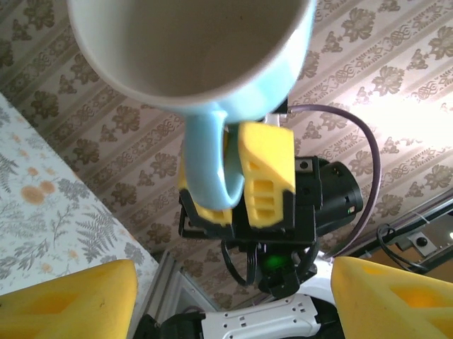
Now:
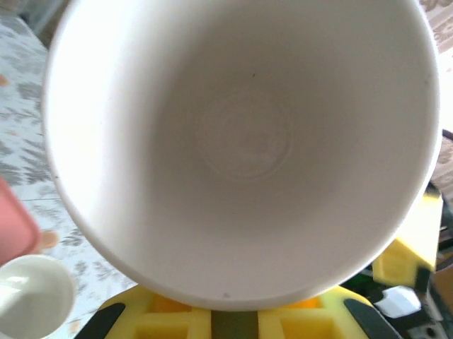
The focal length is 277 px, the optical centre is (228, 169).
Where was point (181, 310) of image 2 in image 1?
on the gripper
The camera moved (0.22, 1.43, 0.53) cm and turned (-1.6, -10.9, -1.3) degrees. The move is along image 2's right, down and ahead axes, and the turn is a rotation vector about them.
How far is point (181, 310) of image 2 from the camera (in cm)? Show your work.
Match in image 1: it moves with the camera, so can't triangulate
Depth ~ 6.6 cm
